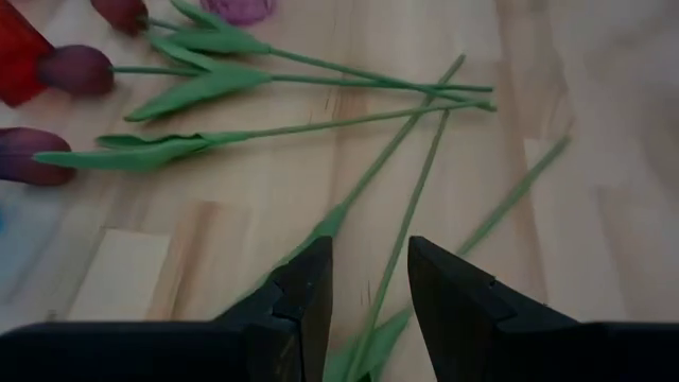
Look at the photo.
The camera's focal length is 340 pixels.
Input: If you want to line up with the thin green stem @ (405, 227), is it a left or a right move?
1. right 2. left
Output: 1. right
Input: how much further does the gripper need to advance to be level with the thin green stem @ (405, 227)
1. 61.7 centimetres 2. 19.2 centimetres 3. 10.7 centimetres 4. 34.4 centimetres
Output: 3. 10.7 centimetres
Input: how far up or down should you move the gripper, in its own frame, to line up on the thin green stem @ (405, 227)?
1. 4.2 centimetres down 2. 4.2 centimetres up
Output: 1. 4.2 centimetres down
